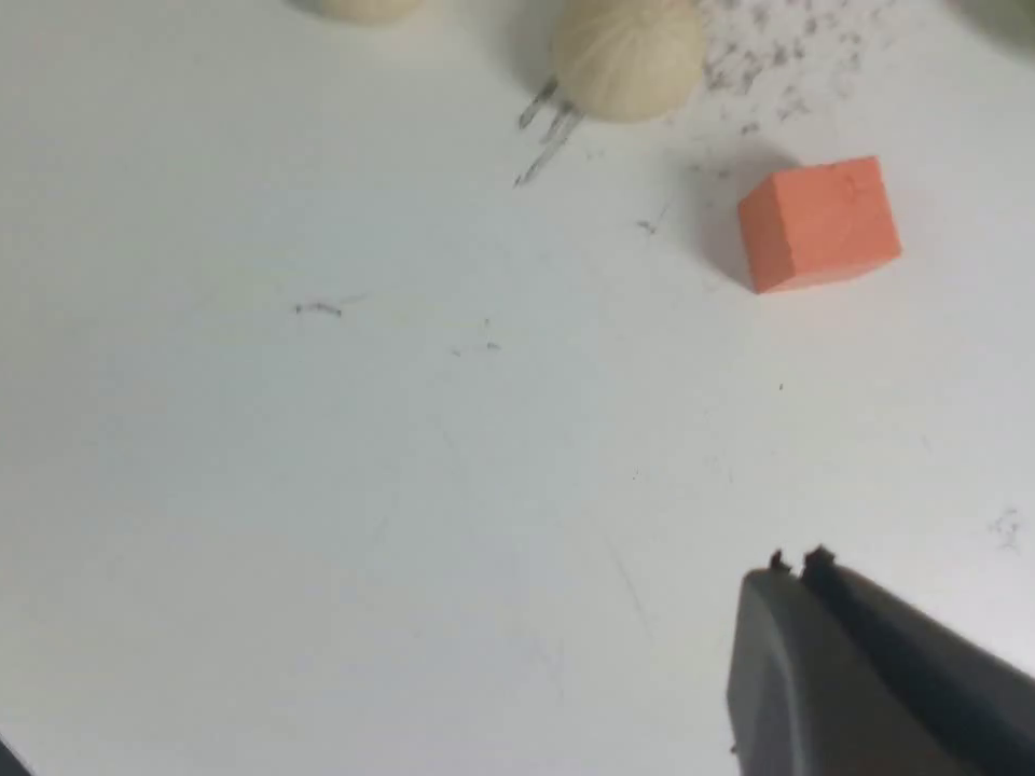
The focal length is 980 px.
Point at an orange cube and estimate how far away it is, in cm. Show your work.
Position in the image: (819, 233)
Opposite edges: (807, 167), (829, 281)
Size in pixels = sqrt((829 - 807)**2 + (281 - 167)**2) = 116 px
True size ~ 3.8 cm
Depth = focal length * true size / size in pixels = 980 * 3.8 / 116 = 32.1 cm
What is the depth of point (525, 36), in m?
0.360
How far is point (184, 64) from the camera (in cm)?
35.9
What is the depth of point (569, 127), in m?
0.356
